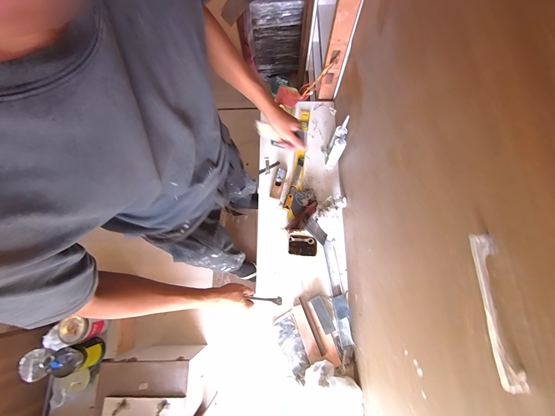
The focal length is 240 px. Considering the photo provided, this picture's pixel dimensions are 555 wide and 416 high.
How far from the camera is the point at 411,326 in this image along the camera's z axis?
0.55 metres

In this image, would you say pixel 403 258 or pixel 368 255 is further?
pixel 368 255

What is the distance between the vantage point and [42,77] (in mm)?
156

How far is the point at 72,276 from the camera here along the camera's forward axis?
0.29 m

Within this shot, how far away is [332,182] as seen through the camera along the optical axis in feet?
3.87

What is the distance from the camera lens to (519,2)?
0.911 feet

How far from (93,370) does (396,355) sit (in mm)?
1764

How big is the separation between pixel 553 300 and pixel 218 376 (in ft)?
5.76

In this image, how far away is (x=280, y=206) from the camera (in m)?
1.13

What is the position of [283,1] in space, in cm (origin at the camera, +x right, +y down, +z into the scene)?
(3.8, -131.7, 151.9)

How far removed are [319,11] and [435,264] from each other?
1402 mm

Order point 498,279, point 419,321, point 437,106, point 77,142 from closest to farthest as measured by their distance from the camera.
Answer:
point 77,142
point 498,279
point 437,106
point 419,321

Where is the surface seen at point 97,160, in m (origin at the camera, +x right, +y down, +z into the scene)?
(-0.167, -0.044, 0.222)

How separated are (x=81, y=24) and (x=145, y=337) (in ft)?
6.04

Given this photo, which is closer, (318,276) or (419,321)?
(419,321)

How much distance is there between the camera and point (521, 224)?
30.1cm

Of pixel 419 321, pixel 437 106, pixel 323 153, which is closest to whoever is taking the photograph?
pixel 437 106

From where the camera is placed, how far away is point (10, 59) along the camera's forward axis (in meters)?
0.14

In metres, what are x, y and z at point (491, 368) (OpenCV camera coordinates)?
(0.307, 0.230, 0.343)

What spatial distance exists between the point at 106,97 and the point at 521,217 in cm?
47.1

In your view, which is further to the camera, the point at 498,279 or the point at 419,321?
the point at 419,321

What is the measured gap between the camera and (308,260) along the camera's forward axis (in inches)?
41.87

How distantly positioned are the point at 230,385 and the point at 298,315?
37.92 inches
